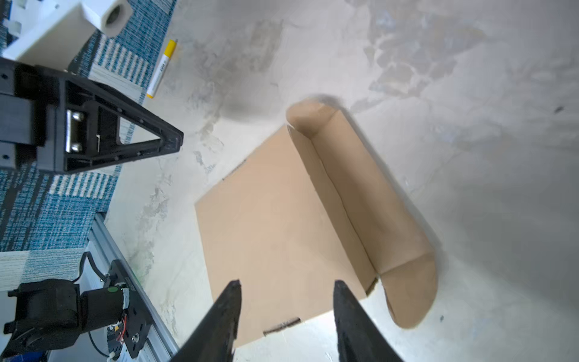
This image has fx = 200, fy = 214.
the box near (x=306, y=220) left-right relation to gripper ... Right
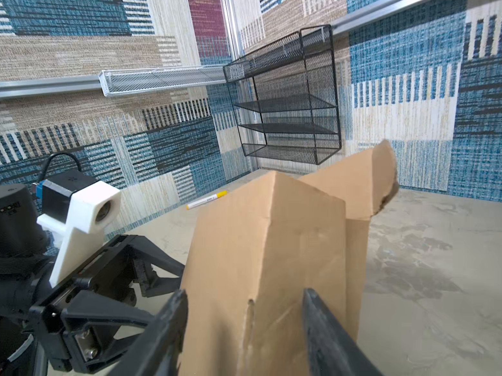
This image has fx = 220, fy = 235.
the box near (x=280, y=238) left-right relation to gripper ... Right
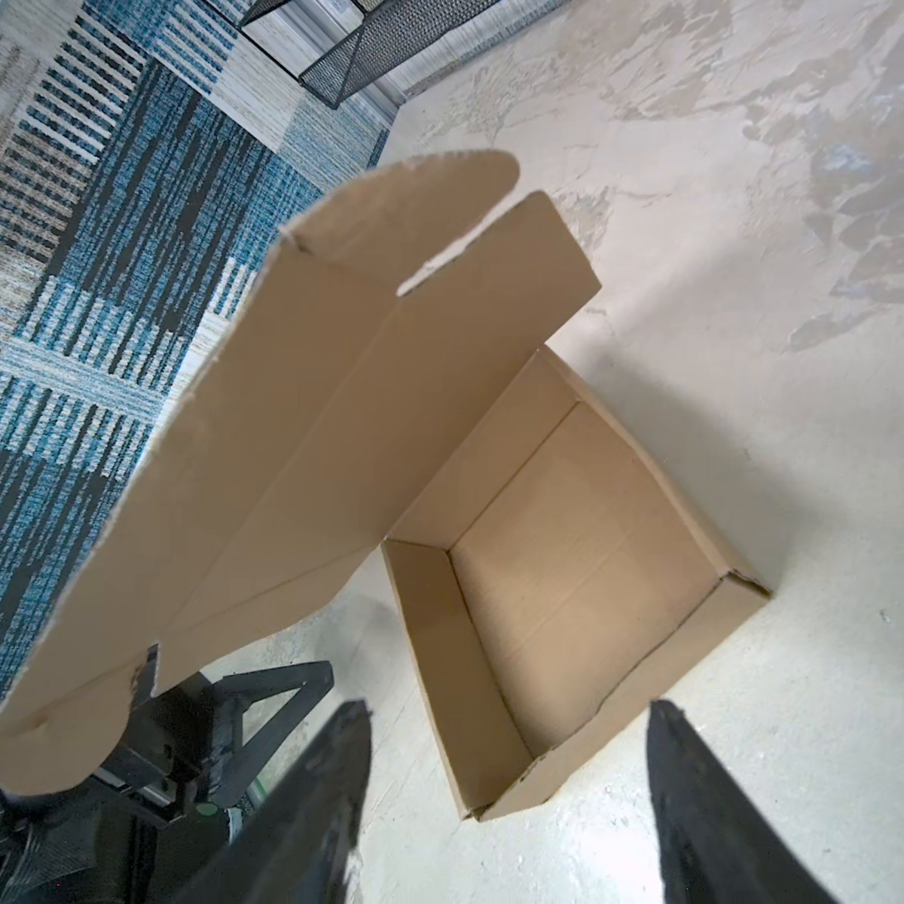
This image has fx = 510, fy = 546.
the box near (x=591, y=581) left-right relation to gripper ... Right
